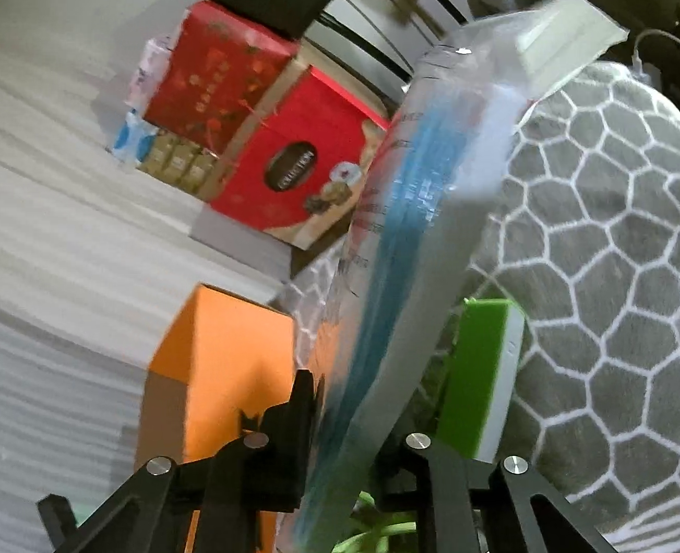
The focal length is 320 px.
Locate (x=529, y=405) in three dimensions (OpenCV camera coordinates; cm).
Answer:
(8.4, 5.5, 11.5)

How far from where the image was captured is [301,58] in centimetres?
47.5

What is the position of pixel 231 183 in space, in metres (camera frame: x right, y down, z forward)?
(-0.194, -0.170, 0.543)

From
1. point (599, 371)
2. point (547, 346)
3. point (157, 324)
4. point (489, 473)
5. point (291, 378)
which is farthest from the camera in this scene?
point (157, 324)

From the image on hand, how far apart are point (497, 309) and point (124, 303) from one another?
21.08 inches

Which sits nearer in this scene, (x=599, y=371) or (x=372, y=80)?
(x=599, y=371)

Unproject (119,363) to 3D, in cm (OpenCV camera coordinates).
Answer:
(-36.7, 13.9, 42.8)

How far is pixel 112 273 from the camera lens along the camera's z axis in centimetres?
44.7

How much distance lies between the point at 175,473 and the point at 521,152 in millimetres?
223

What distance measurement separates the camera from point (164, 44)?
42.3 cm

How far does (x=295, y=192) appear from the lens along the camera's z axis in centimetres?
58.6

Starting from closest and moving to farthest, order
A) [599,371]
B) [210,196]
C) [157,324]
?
1. [599,371]
2. [157,324]
3. [210,196]

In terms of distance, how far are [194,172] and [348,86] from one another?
382mm

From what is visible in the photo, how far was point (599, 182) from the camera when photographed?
0.12 meters

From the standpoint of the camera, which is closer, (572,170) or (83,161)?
(572,170)

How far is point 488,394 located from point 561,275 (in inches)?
2.64

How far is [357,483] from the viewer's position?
69 millimetres

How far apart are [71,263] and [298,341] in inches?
17.13

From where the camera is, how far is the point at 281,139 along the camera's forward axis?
1.619 ft

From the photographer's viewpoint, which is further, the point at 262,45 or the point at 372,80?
the point at 372,80

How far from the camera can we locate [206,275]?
1.834 feet

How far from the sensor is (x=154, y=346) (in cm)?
43.9

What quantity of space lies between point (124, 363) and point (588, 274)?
587 millimetres
